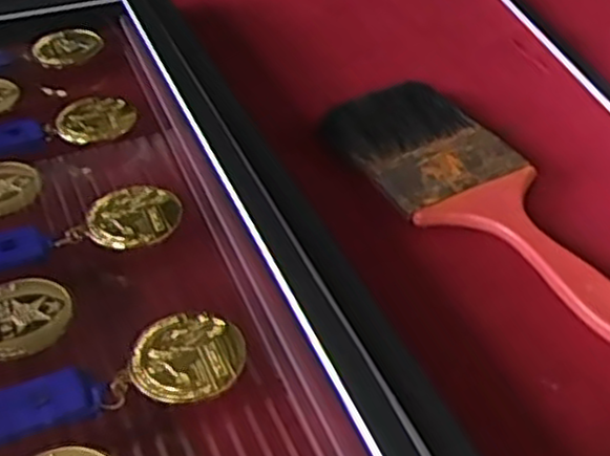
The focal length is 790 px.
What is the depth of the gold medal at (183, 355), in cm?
34.2
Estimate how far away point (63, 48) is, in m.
0.561
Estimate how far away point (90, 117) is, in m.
0.484
